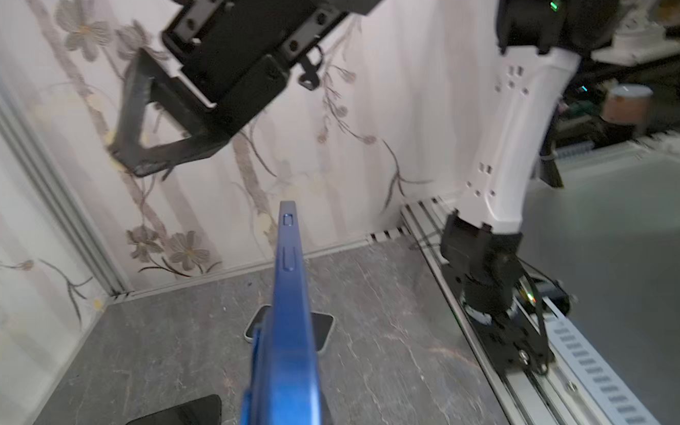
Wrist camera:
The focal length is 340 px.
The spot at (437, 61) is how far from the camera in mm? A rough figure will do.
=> 693
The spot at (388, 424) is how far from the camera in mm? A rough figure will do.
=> 446
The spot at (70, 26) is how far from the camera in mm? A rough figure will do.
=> 564
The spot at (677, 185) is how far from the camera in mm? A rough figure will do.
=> 695
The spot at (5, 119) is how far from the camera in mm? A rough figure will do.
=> 599
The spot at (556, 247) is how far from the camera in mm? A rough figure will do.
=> 632
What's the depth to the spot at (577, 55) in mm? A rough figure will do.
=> 368
